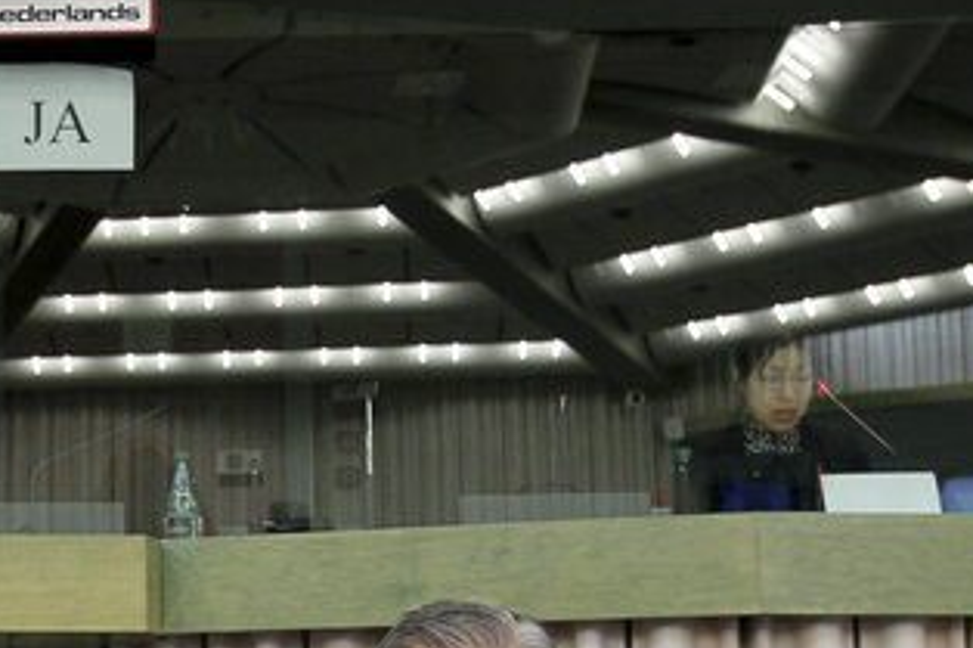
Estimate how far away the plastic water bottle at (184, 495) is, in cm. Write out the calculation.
Edge pixels: (179, 450), (188, 539)
Physical span ≈ 19.7 cm
Apparent span = √((188 - 179)² + (539 - 450)²) = 89 px
Focal length ≈ 2100 px
Depth = focal length × physical span / apparent span = 2100 × 19.7 / 89 = 464.8 cm
